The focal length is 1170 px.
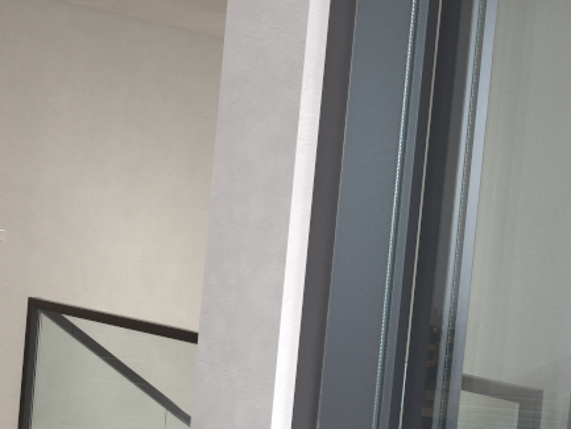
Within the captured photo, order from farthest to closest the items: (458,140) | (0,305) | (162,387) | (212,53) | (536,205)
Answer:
(212,53) → (0,305) → (162,387) → (458,140) → (536,205)

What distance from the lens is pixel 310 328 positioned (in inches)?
72.1

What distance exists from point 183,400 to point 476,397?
345cm

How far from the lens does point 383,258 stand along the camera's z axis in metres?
1.88

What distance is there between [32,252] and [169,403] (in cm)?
228

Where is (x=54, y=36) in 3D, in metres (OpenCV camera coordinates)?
(-1.39, -1.07, 7.12)

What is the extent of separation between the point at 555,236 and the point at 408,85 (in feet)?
1.24

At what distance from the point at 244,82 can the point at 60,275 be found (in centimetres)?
550

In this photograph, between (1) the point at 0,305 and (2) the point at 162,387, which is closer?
(2) the point at 162,387

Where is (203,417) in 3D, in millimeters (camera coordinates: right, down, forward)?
(-137, 340, 1941)

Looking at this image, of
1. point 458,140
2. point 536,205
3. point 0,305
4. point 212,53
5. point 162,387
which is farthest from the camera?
point 212,53

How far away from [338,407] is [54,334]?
423cm

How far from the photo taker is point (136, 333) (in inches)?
211

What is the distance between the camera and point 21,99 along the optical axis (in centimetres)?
699

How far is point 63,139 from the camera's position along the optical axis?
7195 millimetres

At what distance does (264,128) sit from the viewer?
188 cm

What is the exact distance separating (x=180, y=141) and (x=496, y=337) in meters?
6.19

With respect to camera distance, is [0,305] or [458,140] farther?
[0,305]

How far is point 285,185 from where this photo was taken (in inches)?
72.1

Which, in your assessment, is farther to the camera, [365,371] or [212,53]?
[212,53]

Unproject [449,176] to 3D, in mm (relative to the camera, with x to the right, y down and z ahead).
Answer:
(253, -59, 1811)

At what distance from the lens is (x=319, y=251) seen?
6.00 ft

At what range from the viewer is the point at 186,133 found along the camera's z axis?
25.7ft
